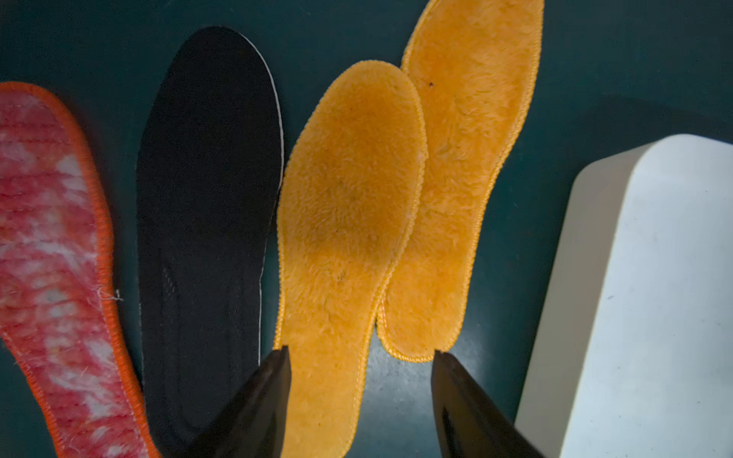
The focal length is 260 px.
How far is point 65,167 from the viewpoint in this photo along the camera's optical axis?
0.141 metres

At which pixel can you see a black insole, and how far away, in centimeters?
[206,198], 14.7 centimeters

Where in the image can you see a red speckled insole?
[51, 258]

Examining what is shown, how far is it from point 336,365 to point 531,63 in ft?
0.647

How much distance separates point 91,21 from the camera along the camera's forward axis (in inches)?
5.60

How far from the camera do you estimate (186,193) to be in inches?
5.75

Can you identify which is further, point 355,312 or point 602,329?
point 602,329

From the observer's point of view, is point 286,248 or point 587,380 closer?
point 286,248

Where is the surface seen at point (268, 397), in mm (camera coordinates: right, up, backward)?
(-28, -48, -75)

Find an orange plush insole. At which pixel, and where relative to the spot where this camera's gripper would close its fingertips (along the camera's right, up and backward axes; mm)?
[348, 218], offset (-8, 53, -47)

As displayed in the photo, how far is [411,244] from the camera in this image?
0.152 m

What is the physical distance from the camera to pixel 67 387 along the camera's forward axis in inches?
5.91

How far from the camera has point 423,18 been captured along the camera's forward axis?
0.468 feet

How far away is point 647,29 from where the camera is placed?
15.8 cm

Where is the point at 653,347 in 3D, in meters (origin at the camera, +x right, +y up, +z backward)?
(0.198, -0.080, -0.175)

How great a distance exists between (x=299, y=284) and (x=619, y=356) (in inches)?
8.60

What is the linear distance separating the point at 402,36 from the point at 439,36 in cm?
2.2

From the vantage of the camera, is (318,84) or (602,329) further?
(602,329)

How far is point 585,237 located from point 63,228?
29.1 centimetres

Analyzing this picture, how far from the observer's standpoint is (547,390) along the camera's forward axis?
154 mm
